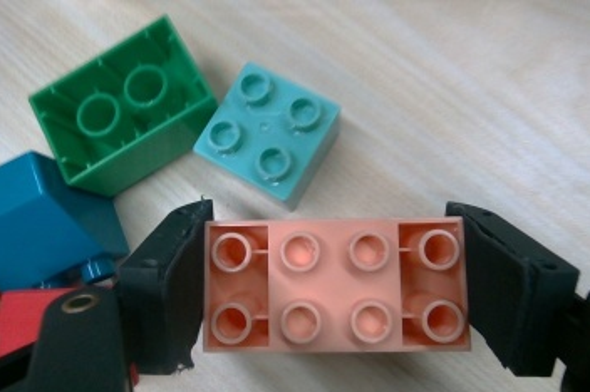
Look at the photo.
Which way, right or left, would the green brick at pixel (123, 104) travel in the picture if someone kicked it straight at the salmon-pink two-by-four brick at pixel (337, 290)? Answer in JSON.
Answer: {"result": "right"}
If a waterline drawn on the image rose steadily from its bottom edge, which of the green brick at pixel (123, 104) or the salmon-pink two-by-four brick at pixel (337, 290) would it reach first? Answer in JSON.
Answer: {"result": "the salmon-pink two-by-four brick"}
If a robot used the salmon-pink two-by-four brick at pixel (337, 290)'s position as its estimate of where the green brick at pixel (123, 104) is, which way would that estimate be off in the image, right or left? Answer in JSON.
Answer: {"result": "right"}
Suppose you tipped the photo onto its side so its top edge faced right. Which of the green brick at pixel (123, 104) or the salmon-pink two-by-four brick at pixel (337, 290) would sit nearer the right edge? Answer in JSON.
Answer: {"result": "the green brick"}
